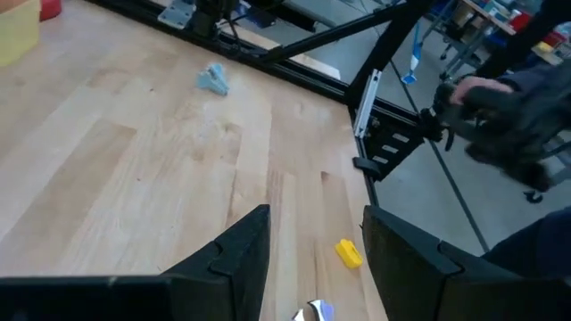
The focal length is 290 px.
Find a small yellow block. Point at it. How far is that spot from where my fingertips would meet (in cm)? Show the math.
Where the fingertips would meet: at (314, 214), depth ≈ 11.0 cm
Small yellow block: at (348, 252), depth ≈ 37.6 cm
Ahead = object depth − fingertip depth = 37.6 − 11.0 = 26.6 cm
Right of the fingertips ≈ 6.9 cm
Down from the fingertips ≈ 9.7 cm
Straight-line distance = √(ahead² + right² + down²) = √(26.6² + 6.9² + 9.7²) = 29.1 cm
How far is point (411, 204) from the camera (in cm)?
202.0
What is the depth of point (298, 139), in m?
0.525
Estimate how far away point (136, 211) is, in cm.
31.3
